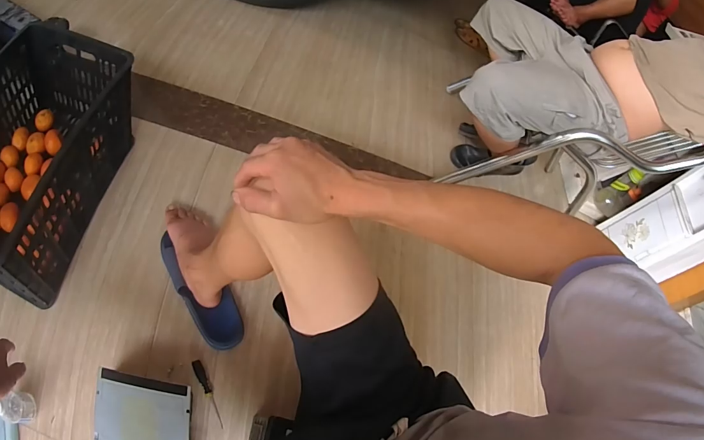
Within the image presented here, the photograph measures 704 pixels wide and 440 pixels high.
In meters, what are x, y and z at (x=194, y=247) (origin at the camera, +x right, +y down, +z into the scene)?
(-0.305, 0.053, 0.710)

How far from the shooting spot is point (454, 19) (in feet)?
5.71

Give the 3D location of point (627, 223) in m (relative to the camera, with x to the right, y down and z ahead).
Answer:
(1.055, 0.015, 1.237)

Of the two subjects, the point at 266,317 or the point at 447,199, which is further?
the point at 266,317

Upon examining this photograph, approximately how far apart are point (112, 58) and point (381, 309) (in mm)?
683

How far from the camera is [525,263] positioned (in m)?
0.32

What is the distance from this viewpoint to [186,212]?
0.79 m

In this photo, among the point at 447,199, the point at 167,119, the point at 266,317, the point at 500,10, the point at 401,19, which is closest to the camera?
the point at 447,199

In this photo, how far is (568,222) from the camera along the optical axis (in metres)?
0.32

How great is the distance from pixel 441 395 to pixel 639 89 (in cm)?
91.9

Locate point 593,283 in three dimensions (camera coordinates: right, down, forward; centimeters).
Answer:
(18.0, 4.9, 25.0)

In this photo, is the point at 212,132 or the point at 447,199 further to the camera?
the point at 212,132

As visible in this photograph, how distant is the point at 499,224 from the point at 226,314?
0.61 m

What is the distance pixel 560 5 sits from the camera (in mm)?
1291

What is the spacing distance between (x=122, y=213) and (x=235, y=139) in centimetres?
35.1

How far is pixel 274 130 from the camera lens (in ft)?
3.38

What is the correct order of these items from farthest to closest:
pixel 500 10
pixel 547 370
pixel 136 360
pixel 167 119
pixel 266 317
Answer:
pixel 500 10 → pixel 167 119 → pixel 266 317 → pixel 136 360 → pixel 547 370

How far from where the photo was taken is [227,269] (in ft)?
1.86

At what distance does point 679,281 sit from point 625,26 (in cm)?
111.1

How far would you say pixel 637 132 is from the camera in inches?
33.78

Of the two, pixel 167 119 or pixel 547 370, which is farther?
pixel 167 119

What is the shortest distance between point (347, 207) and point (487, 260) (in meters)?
0.14

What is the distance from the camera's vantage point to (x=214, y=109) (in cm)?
98.7
